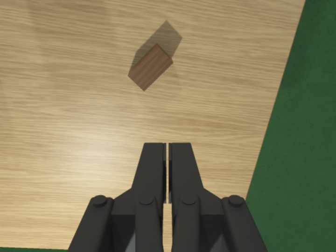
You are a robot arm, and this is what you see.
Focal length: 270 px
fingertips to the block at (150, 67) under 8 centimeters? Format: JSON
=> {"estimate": false}
